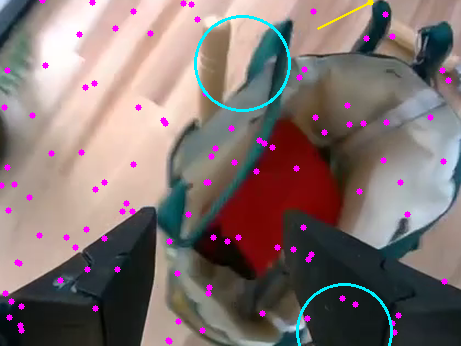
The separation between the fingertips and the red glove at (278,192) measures 16.7 cm.
